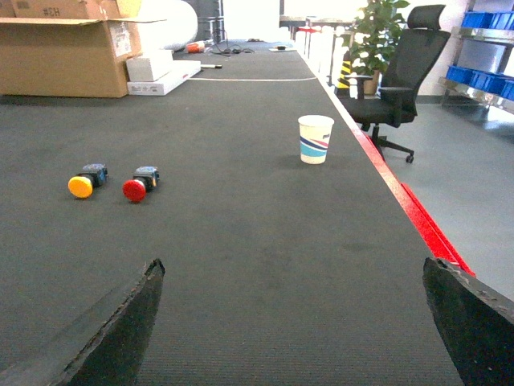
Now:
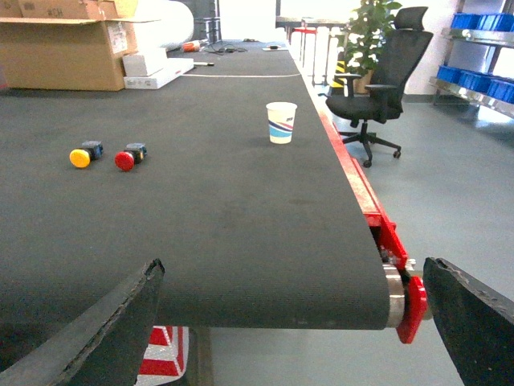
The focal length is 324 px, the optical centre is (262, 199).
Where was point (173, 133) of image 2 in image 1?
[187, 151]
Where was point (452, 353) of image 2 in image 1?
on the gripper
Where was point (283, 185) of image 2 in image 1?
[330, 222]
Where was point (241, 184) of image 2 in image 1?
[278, 221]
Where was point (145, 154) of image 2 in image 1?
[158, 180]
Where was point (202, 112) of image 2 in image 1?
[217, 124]
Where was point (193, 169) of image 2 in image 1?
[217, 199]
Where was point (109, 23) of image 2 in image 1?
[111, 23]
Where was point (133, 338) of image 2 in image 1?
on the gripper
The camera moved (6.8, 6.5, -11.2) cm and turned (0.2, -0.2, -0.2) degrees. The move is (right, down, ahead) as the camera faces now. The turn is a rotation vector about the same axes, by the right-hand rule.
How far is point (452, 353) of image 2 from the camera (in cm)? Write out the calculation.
In image 1: it moves with the camera, so can't triangulate
Depth ≈ 9.0 cm
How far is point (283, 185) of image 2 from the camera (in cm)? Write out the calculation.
In image 1: (330, 222)
Lens distortion: small
Corrected for the turn = (330, 222) rotated by (-0.2, 0.2, 0.2) degrees = (331, 223)
Parallax in x = 331 − 283 = 48 px
Pixels from centre = 331 − 262 = 69 px
Depth = (focal length × move right − pixels from centre × move ahead) / parallax = (324 × 6.8 − 69 × (-11.2)) / 48 = (2203.2 − (-772.8)) / 48 = 2976 / 48 = 62.0 cm
